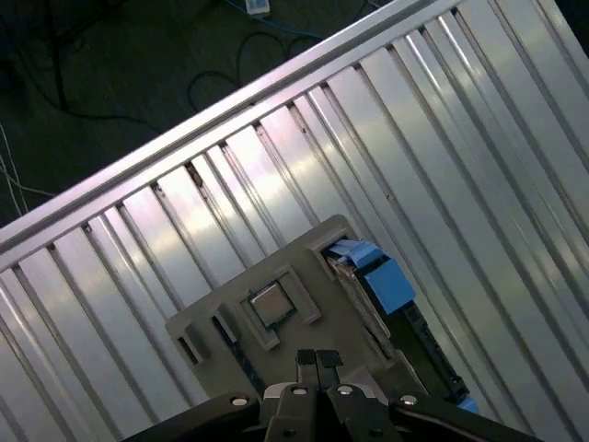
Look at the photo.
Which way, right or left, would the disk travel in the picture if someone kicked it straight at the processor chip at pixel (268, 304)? Left.
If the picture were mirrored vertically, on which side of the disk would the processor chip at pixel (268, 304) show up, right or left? Left.
